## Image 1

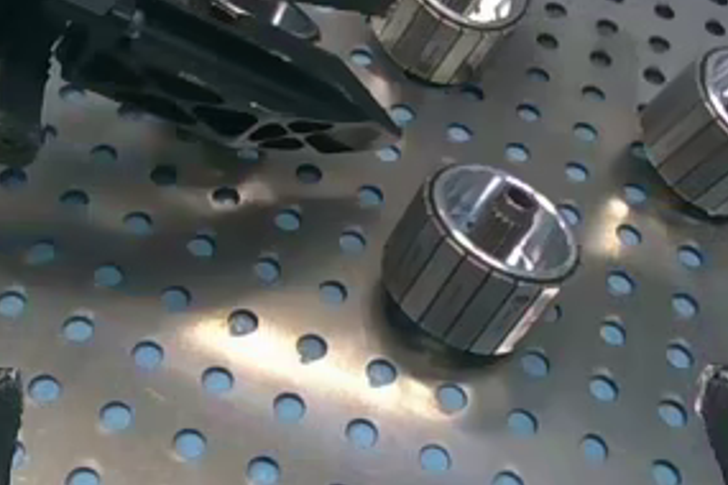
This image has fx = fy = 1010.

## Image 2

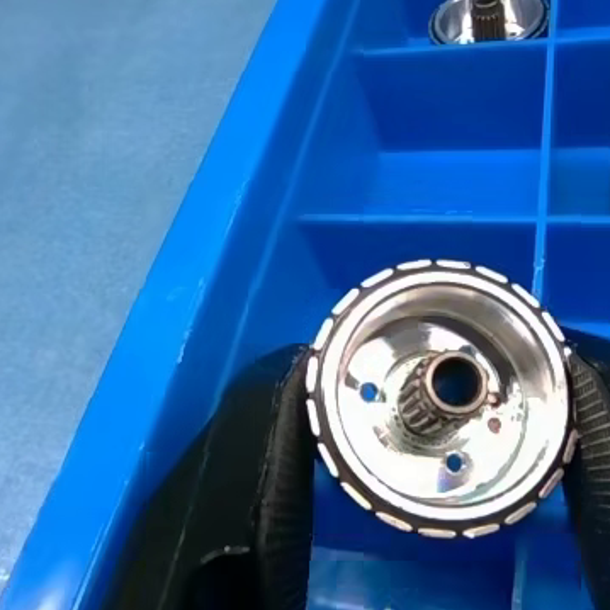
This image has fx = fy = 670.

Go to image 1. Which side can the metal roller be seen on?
Right.
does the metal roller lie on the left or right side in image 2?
Right.
